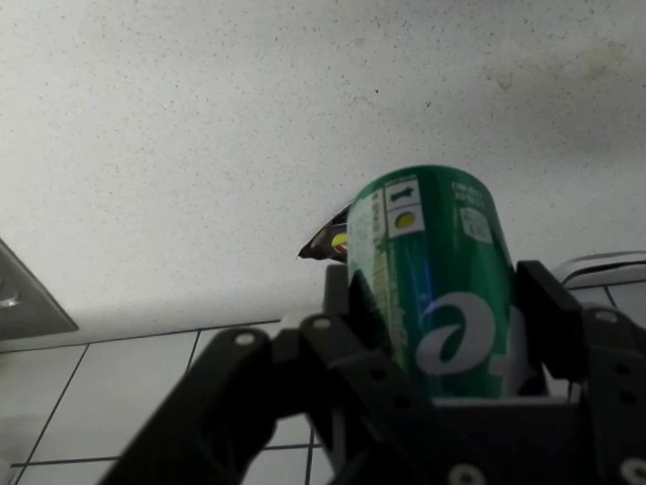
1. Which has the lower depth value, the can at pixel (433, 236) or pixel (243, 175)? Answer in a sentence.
Comparing the can at pixel (433, 236) with pixel (243, 175), the nearer to the camera is the can at pixel (433, 236).
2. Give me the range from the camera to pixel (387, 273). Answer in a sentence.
Pixel (387, 273) lies at roughly 147 mm from the camera.
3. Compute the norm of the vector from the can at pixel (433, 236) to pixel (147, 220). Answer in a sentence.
Measured point to point, the can at pixel (433, 236) and pixel (147, 220) are 565 mm apart.
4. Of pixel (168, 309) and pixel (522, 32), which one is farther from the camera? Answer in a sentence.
From the camera's viewpoint, the farther of pixel (522, 32) and pixel (168, 309) is pixel (168, 309).
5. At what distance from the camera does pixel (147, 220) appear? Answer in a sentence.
The distance from the camera to pixel (147, 220) is 648 mm.
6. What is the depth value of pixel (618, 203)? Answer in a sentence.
Pixel (618, 203) lies at roughly 577 mm from the camera.
